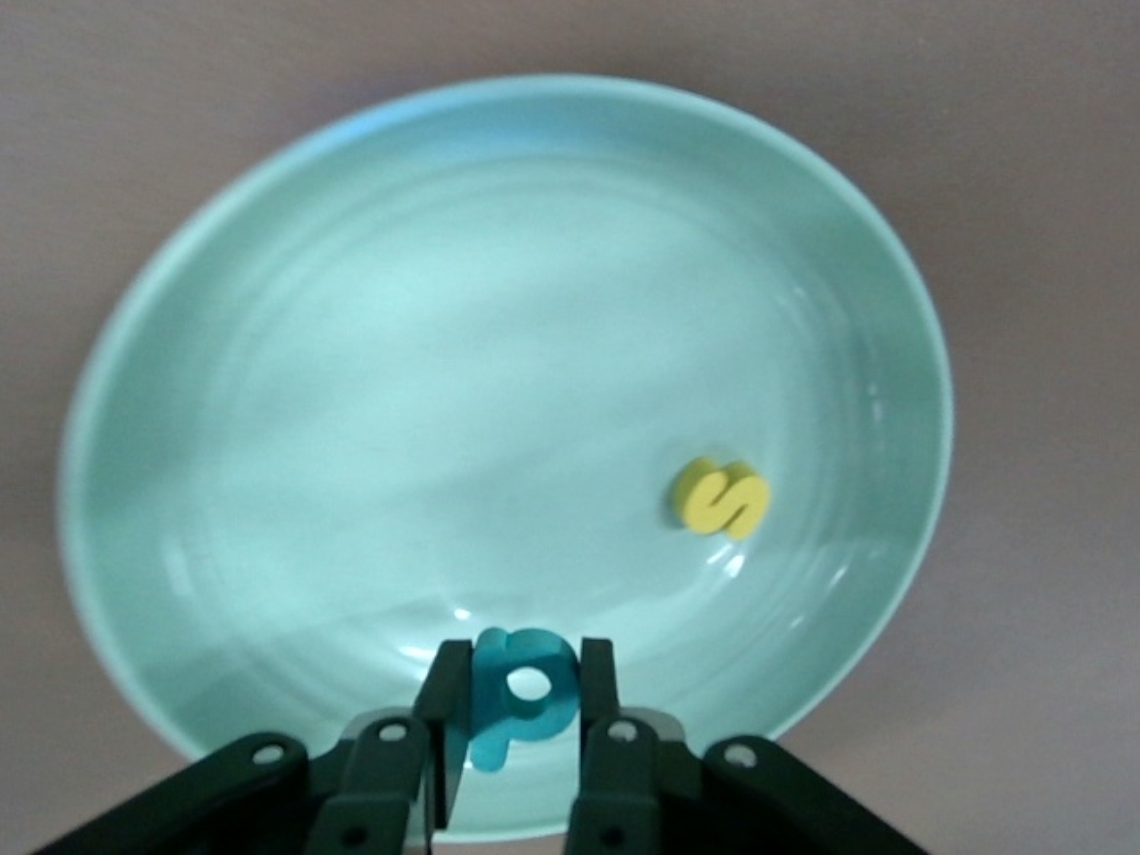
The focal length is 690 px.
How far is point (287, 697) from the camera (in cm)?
17.7
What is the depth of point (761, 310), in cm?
16.5
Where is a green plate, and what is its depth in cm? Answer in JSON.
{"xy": [319, 446], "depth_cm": 15.8}
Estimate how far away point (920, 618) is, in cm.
23.3
